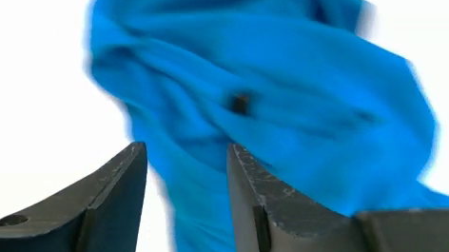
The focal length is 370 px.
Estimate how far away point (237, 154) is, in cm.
12.5
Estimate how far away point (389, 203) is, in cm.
24.6
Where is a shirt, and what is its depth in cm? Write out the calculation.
Position in the image: (272, 105)
Opposite edges: (155, 170), (403, 58)
Size in the image = √((403 - 155)² + (170 - 58)²) = 272 px
Physical size ≈ 18.7 cm
Depth = focal length × physical size / size in the image = 370 × 18.7 / 272 = 25.4 cm
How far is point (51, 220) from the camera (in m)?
0.075
